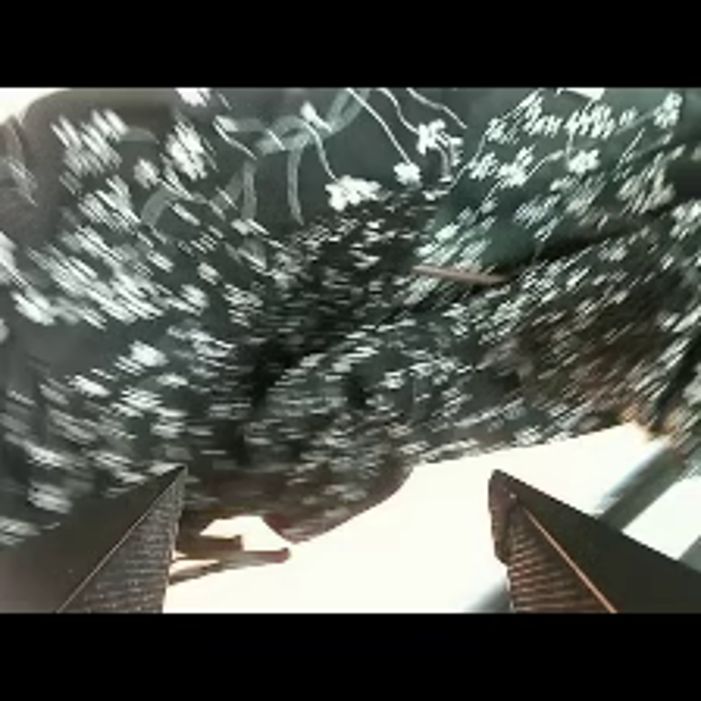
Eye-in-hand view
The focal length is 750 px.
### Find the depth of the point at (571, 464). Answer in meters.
Roughly 0.523 meters

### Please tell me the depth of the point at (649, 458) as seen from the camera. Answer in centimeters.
Roughly 56.3 centimeters

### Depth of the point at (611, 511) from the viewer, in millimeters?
Roughly 536 millimeters

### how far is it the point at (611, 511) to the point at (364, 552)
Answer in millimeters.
Roughly 210 millimeters

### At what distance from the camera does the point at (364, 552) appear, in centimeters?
Roughly 43.1 centimeters

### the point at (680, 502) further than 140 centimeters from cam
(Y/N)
N

